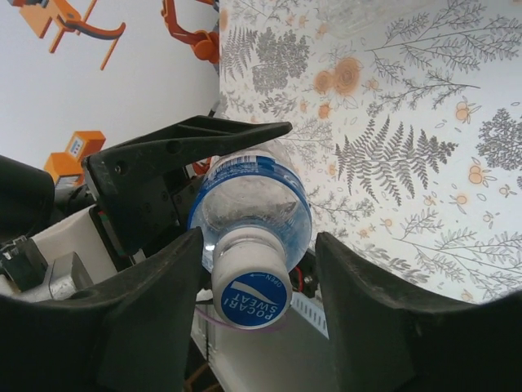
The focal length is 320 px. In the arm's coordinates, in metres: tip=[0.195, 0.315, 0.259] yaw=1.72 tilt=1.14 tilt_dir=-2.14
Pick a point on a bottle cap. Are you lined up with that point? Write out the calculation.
Bottle cap: at (250, 279)
Going straight down, the gripper lands at: (505, 185)
Error right in the image ≈ 0.031 m (measured in the arm's xy plane; from this camera angle, the point appears left of the landing spot)
Error up in the image ≈ -0.003 m
Image right, in the arm's axes = (cos(yaw), sin(yaw)) = (cos(1.72), sin(1.72)) = (-0.149, 0.989)
Image up, in the arm's axes = (-sin(yaw), cos(yaw)) = (-0.989, -0.149)
Move = error right × image right + error up × image up = 0.031 × (-0.149, 0.989) + (-0.003) × (-0.989, -0.149) = (-0.002, 0.031) m
Goal = tip + move = (0.195, 0.315) + (-0.002, 0.031) = (0.193, 0.346) m
Distance to move = √((-0.002)² + 0.031²) = 0.031 m
Lined up (within 0.02 m)? 0.031 ≥ 0.02, so no
